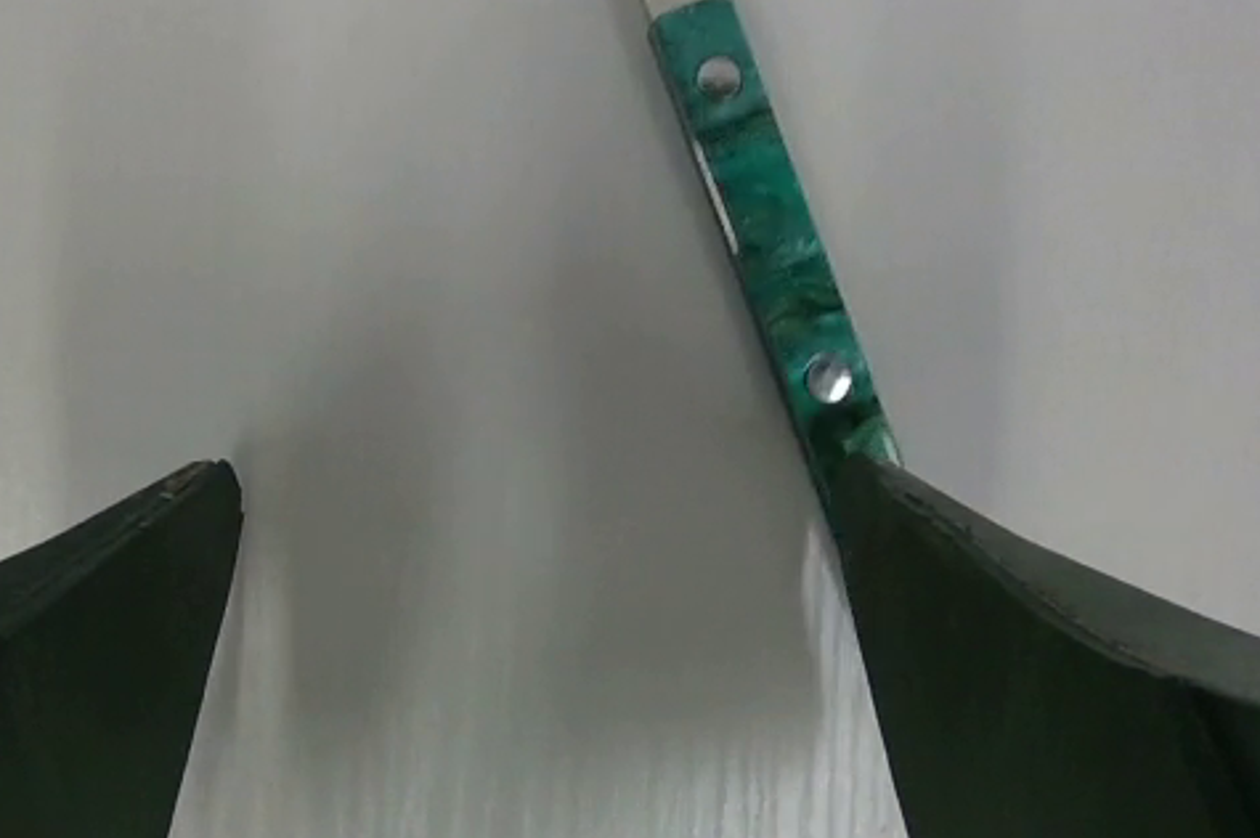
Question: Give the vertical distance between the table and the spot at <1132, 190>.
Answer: 0 millimetres.

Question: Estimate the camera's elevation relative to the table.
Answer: 155 millimetres.

